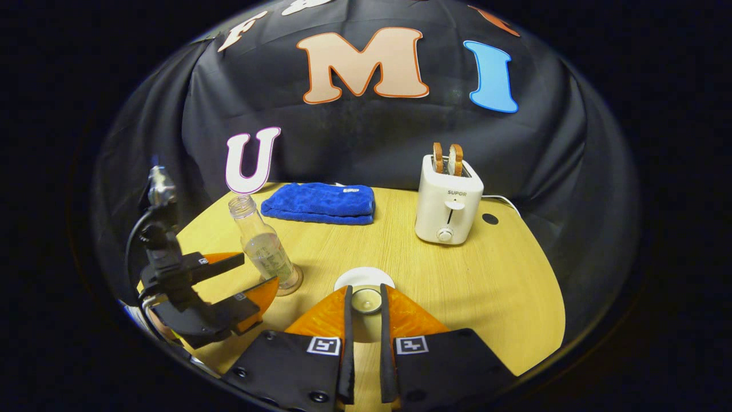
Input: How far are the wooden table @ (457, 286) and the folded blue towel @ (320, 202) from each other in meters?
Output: 0.423 meters.
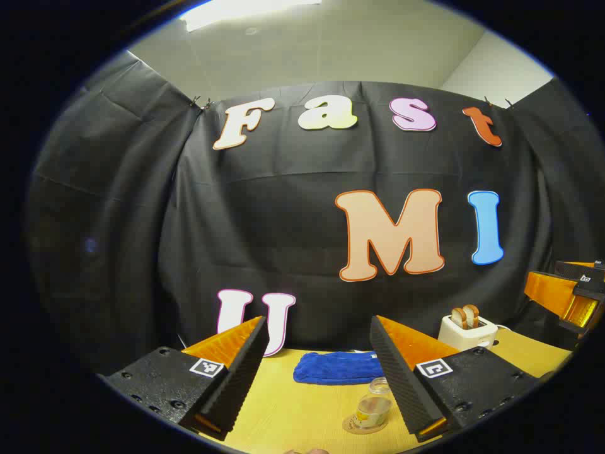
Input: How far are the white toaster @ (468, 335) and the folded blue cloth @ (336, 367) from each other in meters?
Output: 0.368 meters.
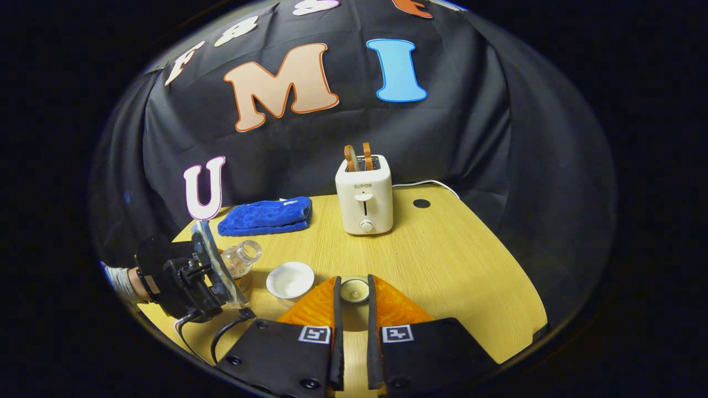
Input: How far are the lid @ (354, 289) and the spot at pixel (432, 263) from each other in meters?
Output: 0.250 meters.
